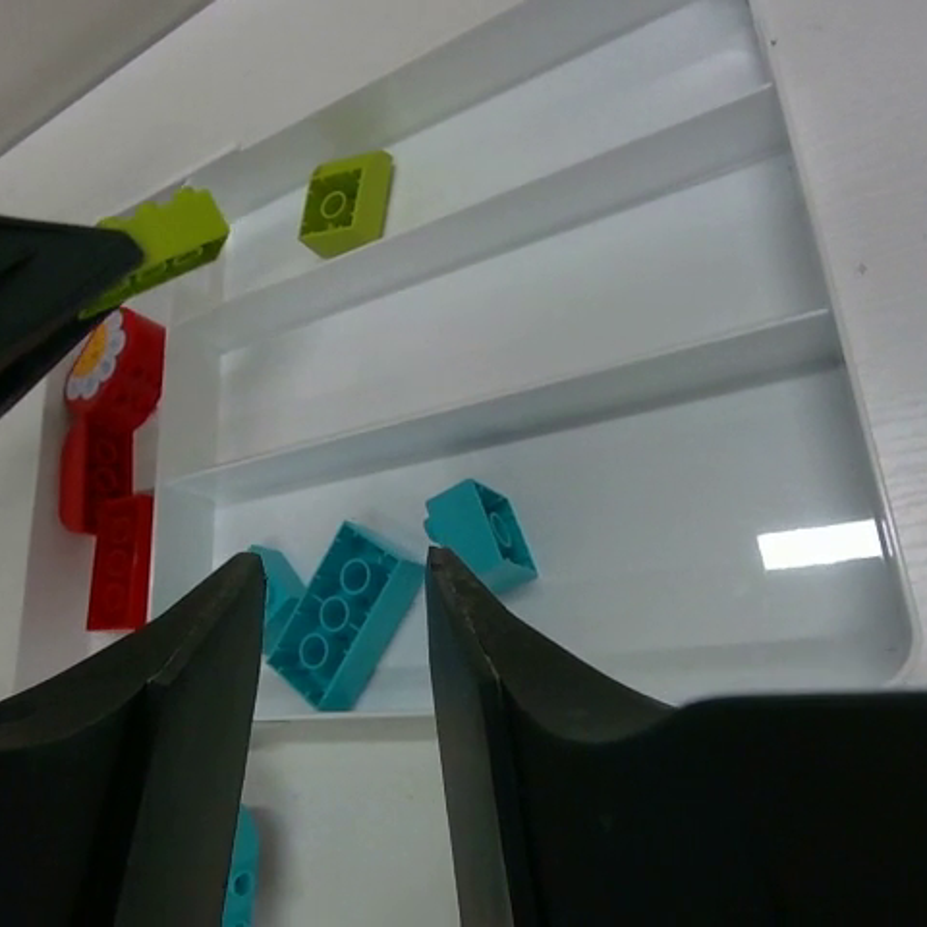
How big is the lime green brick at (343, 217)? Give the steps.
Physical size ≈ 4.3 cm
Opposite edges: (338, 253), (353, 158)
Size in the image = √((353 - 338)² + (253 - 158)²) = 96 px
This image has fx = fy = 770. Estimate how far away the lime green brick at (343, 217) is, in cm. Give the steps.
Distance = focal length · physical size / size in the image = 770 · 4.3 / 96 = 34.5 cm
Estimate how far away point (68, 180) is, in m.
0.537
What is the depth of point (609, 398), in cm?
25.8
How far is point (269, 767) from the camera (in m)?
0.311
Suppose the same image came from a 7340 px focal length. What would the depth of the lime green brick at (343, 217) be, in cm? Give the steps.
Distance = focal length · physical size / size in the image = 7340 · 4.3 / 96 = 328.8 cm
